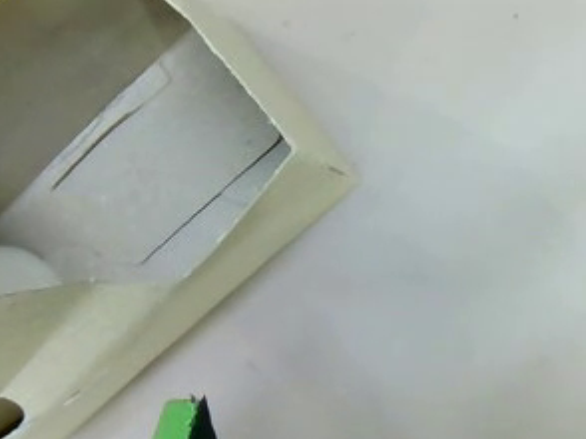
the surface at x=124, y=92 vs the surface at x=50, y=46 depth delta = 6 cm
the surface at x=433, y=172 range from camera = 24 cm
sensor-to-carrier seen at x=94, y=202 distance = 27 cm
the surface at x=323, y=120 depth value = 25 cm
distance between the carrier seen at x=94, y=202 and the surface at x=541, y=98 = 17 cm
